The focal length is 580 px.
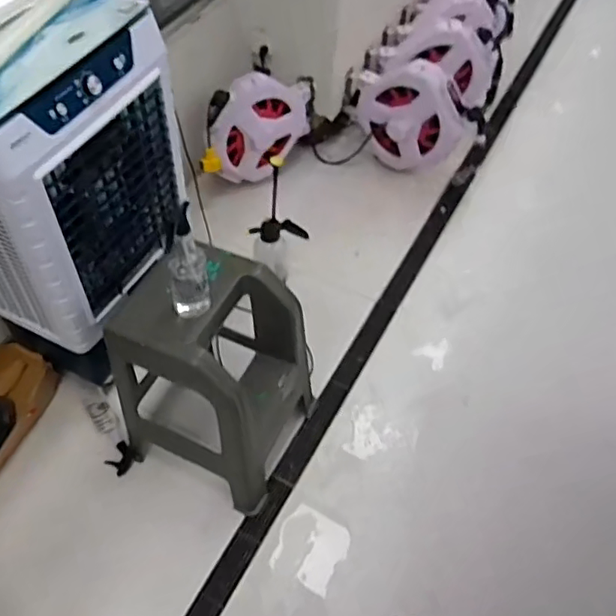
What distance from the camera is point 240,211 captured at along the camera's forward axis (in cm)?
263.0

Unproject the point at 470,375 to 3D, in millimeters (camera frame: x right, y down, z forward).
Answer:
(576, 260, 2219)

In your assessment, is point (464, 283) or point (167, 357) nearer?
point (167, 357)

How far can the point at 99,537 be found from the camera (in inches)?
63.27

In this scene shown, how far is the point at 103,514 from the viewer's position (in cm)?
164.7

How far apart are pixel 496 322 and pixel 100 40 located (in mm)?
1597

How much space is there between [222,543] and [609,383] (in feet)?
4.71

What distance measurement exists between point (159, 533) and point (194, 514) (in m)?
0.12

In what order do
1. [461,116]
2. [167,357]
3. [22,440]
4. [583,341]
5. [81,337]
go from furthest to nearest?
[461,116] > [583,341] > [22,440] > [81,337] > [167,357]

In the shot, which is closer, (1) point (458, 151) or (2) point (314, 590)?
(2) point (314, 590)

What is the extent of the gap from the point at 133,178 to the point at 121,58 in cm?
31.4

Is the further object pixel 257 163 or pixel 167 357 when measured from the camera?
pixel 257 163

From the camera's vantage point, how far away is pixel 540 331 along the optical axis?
2209 mm

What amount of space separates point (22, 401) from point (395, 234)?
5.269 ft

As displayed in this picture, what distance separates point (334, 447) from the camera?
1.85 m

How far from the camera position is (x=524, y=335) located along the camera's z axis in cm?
221.6

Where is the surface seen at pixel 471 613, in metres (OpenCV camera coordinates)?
(0.448, 0.860, 1.627)

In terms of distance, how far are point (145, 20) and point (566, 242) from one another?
159.1 cm

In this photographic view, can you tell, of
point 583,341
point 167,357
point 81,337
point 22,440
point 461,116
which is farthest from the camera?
point 461,116

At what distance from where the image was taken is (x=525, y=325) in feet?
7.26

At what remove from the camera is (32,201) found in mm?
1224

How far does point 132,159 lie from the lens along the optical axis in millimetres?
1543

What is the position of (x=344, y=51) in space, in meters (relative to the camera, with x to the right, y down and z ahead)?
(0.124, -1.049, 2.575)
